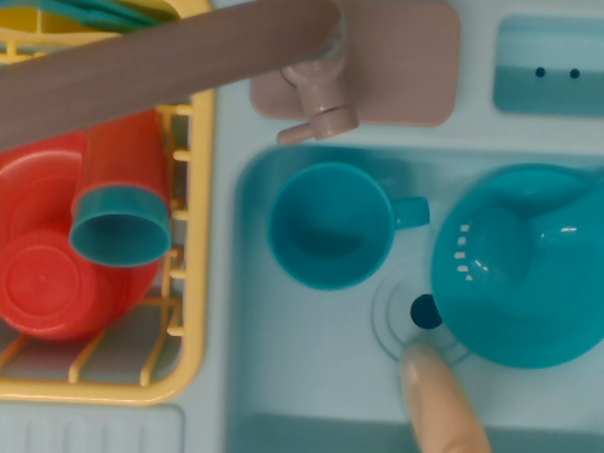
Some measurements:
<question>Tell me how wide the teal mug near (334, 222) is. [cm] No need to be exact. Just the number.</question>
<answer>6</answer>
